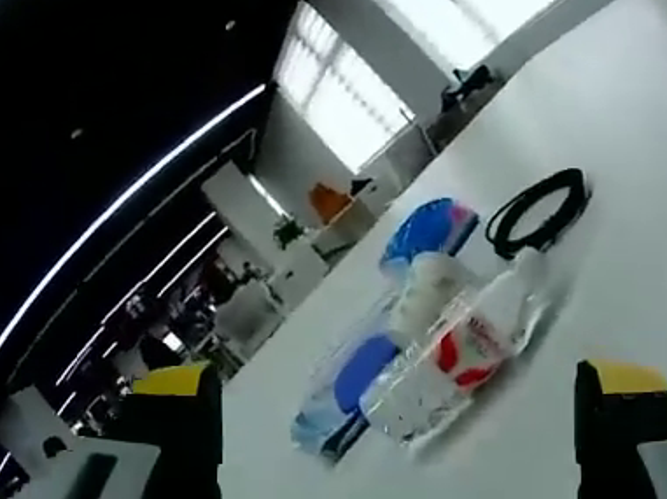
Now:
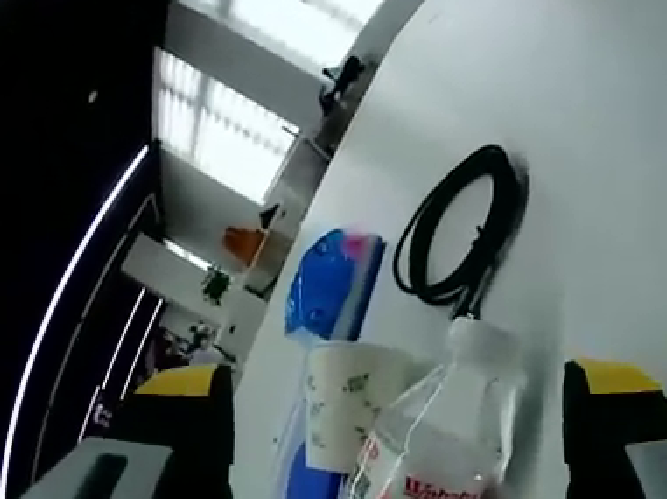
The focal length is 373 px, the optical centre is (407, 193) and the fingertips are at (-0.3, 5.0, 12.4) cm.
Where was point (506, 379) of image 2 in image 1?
[538, 297]
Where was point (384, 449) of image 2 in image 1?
[462, 303]
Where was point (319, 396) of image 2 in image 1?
[416, 284]
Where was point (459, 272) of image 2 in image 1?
[529, 238]
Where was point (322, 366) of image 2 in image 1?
[425, 265]
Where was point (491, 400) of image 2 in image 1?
[526, 305]
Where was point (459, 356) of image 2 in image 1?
[517, 269]
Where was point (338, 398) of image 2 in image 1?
[428, 289]
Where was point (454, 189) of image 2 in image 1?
[542, 191]
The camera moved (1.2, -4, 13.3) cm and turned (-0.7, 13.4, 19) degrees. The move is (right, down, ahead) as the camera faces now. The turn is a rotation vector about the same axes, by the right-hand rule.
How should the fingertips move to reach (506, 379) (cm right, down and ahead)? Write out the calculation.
Same point in image 1: (538, 297)
Lens distortion: too large to triangulate
Depth ~ 16.1 cm
Right of the camera ~ 4.9 cm
Down from the camera ~ 9.1 cm
From the fingertips = (right, down, depth) - fingertips = (4.9, 9.1, 16.1) - (-0.3, 5.0, 12.4) = (5.2, 4.1, 3.7) cm
Between the fingers? no
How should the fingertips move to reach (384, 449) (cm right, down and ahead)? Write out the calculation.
Same point in image 1: (462, 303)
Lens distortion: too large to triangulate
Depth ~ 13.1 cm
Right of the camera ~ -1.0 cm
Down from the camera ~ 10.9 cm
From the fingertips = (right, down, depth) - fingertips = (-1.0, 10.9, 13.1) - (-0.3, 5.0, 12.4) = (-0.7, 5.9, 0.7) cm
Between the fingers? no
